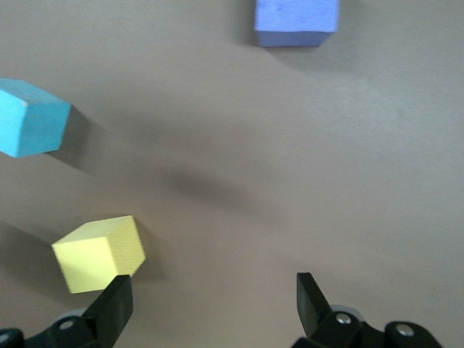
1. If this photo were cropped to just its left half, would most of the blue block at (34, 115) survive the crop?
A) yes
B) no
A)
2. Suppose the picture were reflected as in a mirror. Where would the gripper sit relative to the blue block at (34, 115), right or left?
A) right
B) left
B)
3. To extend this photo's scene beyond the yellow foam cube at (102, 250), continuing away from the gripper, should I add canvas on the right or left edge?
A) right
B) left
B)
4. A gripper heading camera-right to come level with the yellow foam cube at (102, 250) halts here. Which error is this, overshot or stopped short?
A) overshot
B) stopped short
A)
